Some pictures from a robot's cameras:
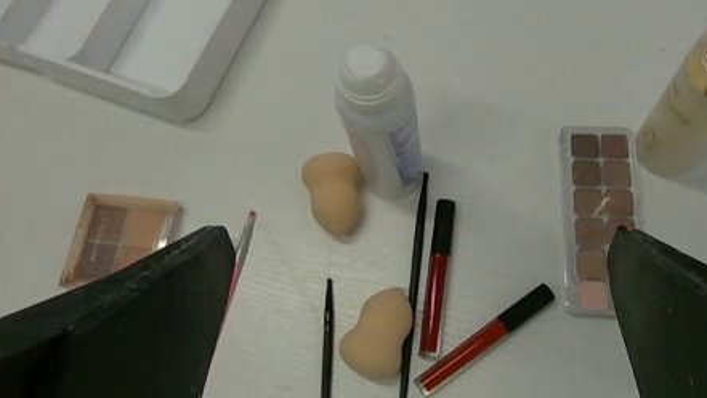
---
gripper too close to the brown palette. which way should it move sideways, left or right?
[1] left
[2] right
[1]
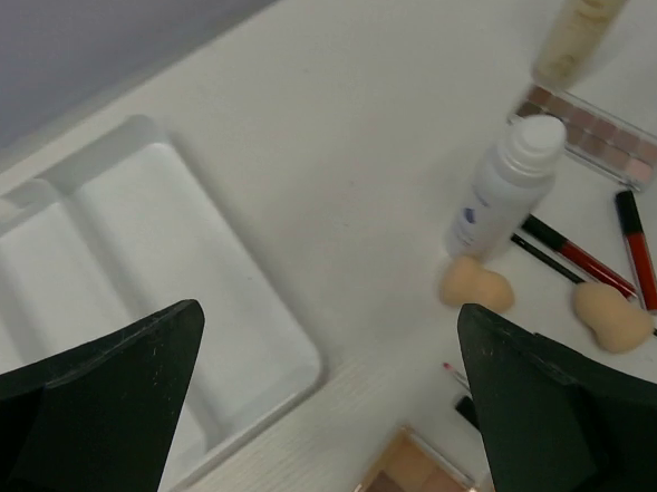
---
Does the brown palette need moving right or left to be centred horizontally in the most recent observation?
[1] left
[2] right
[1]
